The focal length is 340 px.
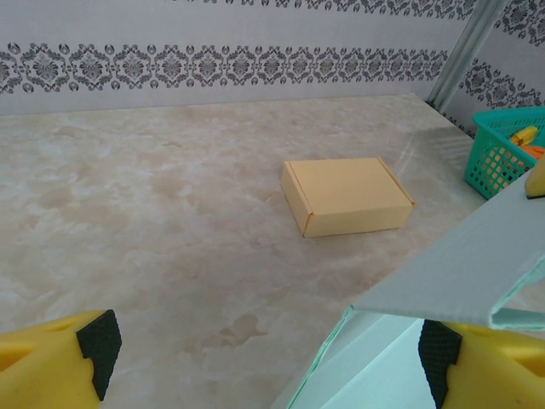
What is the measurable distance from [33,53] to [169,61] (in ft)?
0.603

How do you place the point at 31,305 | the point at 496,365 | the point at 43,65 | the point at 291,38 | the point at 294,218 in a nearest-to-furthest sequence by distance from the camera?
the point at 496,365, the point at 31,305, the point at 294,218, the point at 43,65, the point at 291,38

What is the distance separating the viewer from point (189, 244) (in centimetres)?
38.6

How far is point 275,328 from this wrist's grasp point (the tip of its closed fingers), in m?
0.253

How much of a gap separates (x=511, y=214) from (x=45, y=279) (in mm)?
377

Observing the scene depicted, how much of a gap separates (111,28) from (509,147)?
23.09 inches

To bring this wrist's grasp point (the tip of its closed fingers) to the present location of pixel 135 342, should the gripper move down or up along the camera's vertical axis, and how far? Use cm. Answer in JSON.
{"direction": "down", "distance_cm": 8.7}

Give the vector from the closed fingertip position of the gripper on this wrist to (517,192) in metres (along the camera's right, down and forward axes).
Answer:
(0.099, -0.040, 0.038)

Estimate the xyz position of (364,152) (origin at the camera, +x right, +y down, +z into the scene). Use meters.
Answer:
(0.171, -0.096, 0.585)

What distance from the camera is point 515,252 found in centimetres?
8.4

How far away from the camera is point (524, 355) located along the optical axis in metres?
0.070

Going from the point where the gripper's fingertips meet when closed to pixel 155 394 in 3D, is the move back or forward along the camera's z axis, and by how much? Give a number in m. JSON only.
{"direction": "forward", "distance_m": 0.181}

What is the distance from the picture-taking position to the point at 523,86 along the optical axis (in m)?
0.660

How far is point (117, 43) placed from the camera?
0.489m

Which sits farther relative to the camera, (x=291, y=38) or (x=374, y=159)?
(x=291, y=38)

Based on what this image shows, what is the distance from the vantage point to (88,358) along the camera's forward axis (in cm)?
7.9

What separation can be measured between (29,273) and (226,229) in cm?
20.7

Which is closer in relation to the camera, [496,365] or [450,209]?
[496,365]

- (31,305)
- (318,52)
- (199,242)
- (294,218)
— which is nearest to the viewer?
(31,305)

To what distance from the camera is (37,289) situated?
0.320 m

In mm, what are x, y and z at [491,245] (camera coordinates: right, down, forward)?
(63, 11, 92)

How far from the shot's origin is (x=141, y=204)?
41.8cm

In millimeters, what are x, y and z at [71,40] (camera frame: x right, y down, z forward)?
(-275, -234, 464)

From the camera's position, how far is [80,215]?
0.391 m

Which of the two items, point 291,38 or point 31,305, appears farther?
point 291,38

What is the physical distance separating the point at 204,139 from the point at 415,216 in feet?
1.118

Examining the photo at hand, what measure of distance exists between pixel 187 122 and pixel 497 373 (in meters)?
0.556
